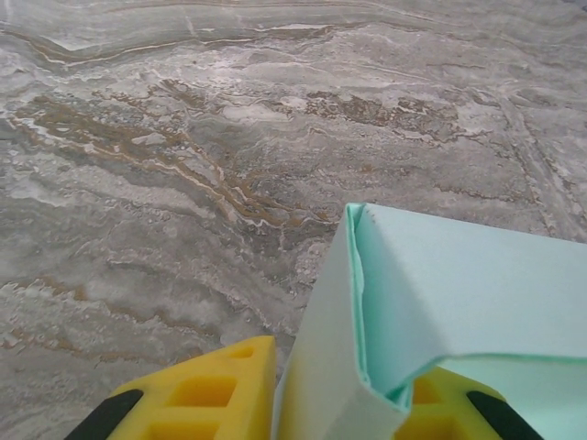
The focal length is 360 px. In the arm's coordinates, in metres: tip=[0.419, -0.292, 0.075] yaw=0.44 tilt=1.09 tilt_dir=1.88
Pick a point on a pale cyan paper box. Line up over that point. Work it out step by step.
Pale cyan paper box: pixel (418, 292)
Spot straight below the gripper: (303, 355)
Error right in the image ≈ 0.015 m
Error up in the image ≈ 0.004 m
Image right, in the arm's axes = (cos(yaw), sin(yaw)) = (cos(0.44), sin(0.44)) = (0.905, 0.426)
Image up, in the arm's axes = (-sin(yaw), cos(yaw)) = (-0.426, 0.905)
Move = error right × image right + error up × image up = 0.015 × (0.905, 0.426) + 0.004 × (-0.426, 0.905) = (0.012, 0.010) m
Goal = tip + move = (0.419, -0.292) + (0.012, 0.010) = (0.431, -0.282) m
Length of the move = √(0.012² + 0.010²) = 0.016 m
Already lined up (within 0.02 m)? 0.016 < 0.02, so yes
